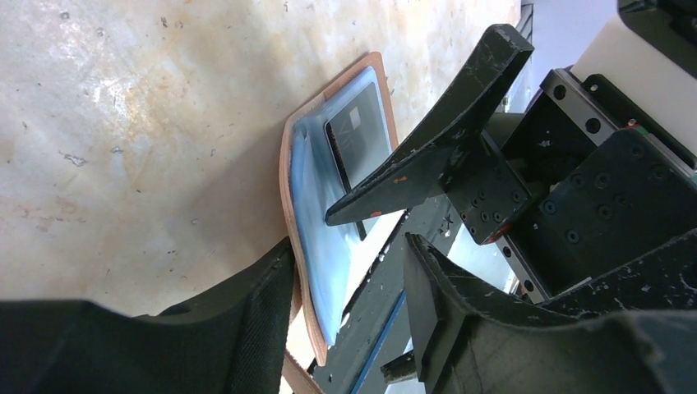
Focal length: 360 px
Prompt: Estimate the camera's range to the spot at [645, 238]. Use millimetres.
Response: Estimated at 121 mm.

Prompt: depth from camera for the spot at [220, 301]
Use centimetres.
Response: I'd estimate 8 cm.

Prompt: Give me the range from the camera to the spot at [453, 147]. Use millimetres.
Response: Somewhere near 176 mm.

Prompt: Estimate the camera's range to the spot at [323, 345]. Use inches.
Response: Looks like 8 in.

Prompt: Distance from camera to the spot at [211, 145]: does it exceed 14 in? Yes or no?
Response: no

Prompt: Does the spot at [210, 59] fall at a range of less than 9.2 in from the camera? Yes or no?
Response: yes

